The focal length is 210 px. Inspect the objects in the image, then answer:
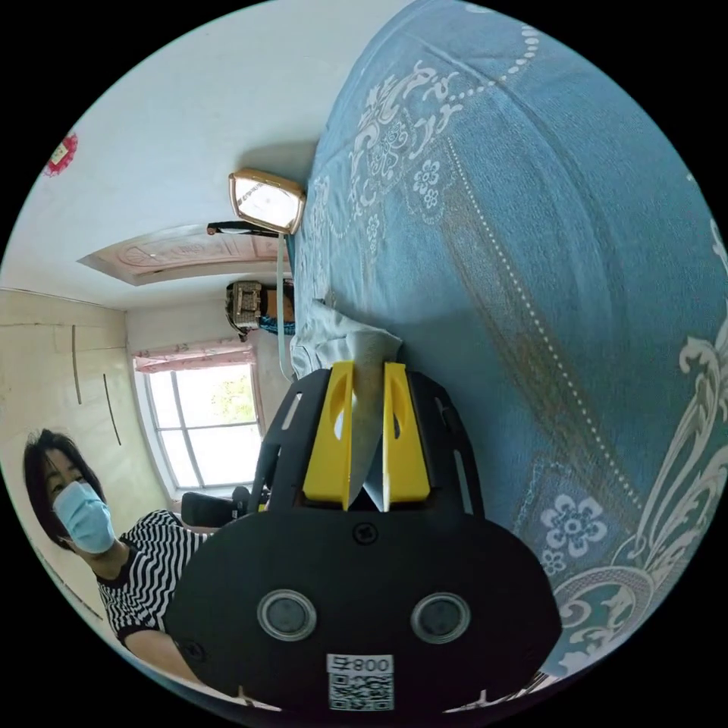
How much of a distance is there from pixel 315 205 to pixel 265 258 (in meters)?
1.538

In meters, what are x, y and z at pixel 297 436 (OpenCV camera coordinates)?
(-0.026, 0.024, 0.076)

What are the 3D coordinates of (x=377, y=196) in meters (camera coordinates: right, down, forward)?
(0.013, -0.210, 0.206)

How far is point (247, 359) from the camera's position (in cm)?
267.6

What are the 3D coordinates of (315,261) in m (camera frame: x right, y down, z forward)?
(-0.146, -0.314, 0.549)

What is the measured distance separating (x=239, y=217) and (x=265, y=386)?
97.49 inches

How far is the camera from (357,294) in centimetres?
29.0

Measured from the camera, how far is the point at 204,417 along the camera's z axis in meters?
2.757

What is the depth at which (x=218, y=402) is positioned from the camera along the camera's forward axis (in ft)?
9.221

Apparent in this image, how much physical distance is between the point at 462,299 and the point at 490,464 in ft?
0.342

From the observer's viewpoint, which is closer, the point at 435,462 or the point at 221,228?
the point at 435,462

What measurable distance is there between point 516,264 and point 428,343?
3.44 inches

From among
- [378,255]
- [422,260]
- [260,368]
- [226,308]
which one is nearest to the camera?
[422,260]

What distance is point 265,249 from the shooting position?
4.907 feet

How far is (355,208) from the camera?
266 mm

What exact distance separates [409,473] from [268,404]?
10.785 ft

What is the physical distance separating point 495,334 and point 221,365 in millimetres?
3217

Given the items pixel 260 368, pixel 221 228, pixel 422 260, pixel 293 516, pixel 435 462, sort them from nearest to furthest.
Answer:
1. pixel 293 516
2. pixel 435 462
3. pixel 422 260
4. pixel 221 228
5. pixel 260 368

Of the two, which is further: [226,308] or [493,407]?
[226,308]

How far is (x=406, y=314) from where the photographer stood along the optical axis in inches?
7.30

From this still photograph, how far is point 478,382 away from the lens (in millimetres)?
118

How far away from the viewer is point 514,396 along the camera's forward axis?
0.314 feet

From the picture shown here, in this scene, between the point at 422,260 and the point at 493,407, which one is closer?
the point at 493,407
